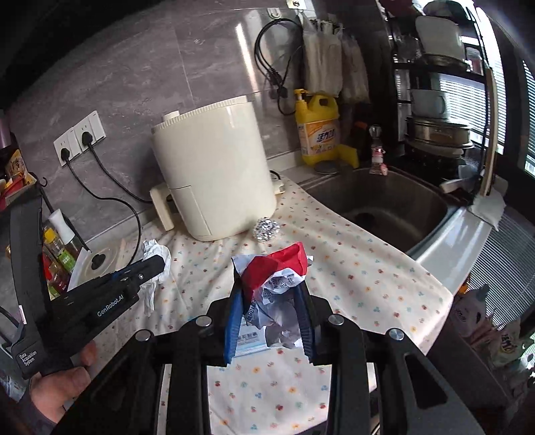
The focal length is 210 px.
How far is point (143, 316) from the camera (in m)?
0.289
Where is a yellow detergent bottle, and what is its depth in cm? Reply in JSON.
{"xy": [318, 125], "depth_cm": 53.2}
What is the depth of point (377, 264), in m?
0.273
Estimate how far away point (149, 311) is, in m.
0.189
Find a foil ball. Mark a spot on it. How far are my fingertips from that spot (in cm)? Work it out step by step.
Where the fingertips would meet: at (268, 286), depth ≈ 12.9 cm
Foil ball: at (266, 228), depth ≈ 35.9 cm
Ahead = object depth − fingertip depth = 35.9 − 12.9 = 23.0 cm
Right of the fingertips ≈ -0.2 cm
Down from the fingertips ≈ -3.8 cm
Straight-line distance = √(ahead² + right² + down²) = √(23.0² + (-0.2)² + (-3.8)²) = 23.3 cm
